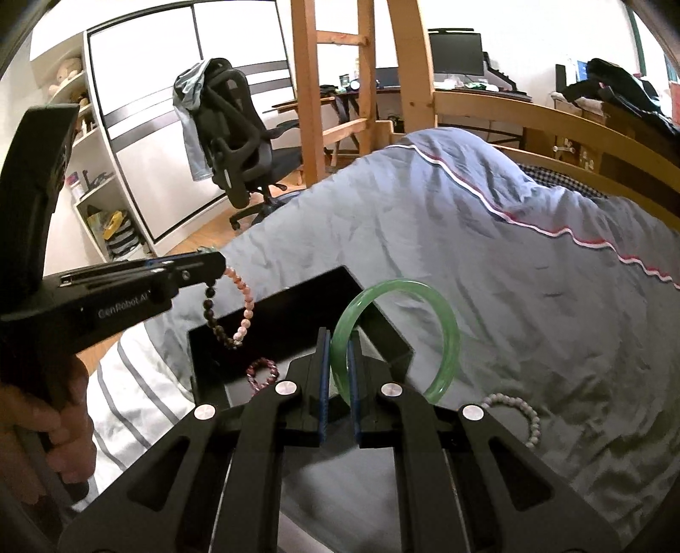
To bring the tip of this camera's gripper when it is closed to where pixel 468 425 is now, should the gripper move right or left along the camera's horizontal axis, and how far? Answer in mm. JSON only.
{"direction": "right", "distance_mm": 36}

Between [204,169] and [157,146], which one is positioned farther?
[157,146]

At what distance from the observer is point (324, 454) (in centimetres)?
18.9

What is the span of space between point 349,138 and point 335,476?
2.258 metres

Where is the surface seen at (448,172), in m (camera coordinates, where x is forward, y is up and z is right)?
(0.392, 0.173, 0.181)

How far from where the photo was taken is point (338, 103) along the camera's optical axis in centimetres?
144.1

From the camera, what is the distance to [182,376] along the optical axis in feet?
0.742

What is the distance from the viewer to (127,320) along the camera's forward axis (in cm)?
7.5

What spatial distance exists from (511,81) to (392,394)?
77.40 inches

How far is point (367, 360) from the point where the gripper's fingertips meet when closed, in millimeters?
33

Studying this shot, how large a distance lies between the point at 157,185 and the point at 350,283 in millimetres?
1946

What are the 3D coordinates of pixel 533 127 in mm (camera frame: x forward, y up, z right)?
(464, 384, 501)

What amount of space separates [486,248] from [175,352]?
410 mm

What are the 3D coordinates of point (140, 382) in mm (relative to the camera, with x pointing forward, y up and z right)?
(206, -117, -219)

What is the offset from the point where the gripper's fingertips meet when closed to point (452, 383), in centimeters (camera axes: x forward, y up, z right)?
(9.1, -6.7, 10.6)

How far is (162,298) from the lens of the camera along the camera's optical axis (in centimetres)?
9.4

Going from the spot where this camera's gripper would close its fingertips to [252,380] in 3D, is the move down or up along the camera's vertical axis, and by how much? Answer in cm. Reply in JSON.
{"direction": "down", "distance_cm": 7.1}

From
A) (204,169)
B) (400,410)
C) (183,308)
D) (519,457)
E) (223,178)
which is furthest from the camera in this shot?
(223,178)

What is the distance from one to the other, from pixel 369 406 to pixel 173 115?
2163 mm

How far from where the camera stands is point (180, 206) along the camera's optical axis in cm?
170.9

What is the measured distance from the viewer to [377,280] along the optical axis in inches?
12.21

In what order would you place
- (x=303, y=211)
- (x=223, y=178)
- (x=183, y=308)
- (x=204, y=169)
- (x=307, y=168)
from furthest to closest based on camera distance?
(x=223, y=178), (x=204, y=169), (x=307, y=168), (x=303, y=211), (x=183, y=308)

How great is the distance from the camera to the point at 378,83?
4.589ft

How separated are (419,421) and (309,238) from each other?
307 mm

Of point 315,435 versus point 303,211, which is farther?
point 303,211

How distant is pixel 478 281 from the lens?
284 mm

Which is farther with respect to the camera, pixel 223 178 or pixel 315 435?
pixel 223 178
